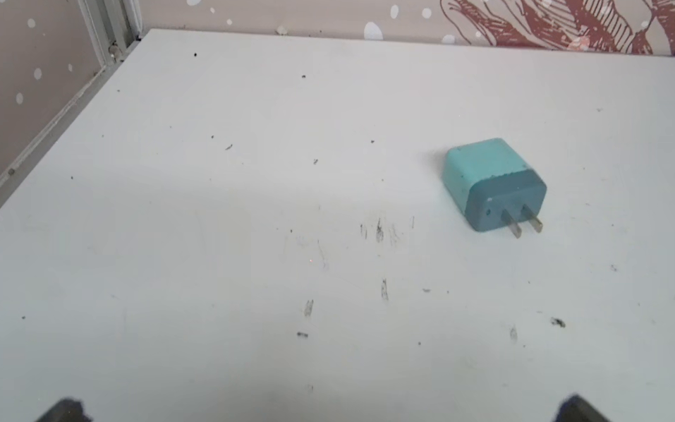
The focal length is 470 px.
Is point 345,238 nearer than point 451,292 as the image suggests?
No

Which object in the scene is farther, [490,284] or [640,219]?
[640,219]

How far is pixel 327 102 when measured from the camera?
36.4 cm

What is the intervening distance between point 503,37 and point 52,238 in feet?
1.360

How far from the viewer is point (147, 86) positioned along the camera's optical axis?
37.7cm

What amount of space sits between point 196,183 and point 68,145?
108 mm

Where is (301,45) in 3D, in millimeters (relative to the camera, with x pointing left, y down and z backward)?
(34, -143, -421)

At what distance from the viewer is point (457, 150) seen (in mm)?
289

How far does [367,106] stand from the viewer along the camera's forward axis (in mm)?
360

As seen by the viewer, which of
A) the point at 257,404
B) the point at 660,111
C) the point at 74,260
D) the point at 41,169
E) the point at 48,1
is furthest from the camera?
the point at 48,1

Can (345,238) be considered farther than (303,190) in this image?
No

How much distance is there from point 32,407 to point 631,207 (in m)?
0.329

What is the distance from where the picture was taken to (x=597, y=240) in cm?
27.7

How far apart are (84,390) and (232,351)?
0.066m

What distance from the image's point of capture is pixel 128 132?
338 millimetres

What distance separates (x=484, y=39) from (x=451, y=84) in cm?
11.5

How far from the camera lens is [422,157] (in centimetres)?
32.3

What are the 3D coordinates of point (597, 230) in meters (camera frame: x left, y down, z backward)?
(-0.147, 0.008, -0.282)

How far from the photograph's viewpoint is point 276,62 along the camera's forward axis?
401 millimetres

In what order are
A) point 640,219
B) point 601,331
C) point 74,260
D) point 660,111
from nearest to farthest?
1. point 601,331
2. point 74,260
3. point 640,219
4. point 660,111

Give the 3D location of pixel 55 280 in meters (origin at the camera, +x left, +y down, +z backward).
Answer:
(0.153, 0.034, -0.256)

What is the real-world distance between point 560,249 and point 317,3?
12.36 inches

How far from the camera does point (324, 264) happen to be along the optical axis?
265mm
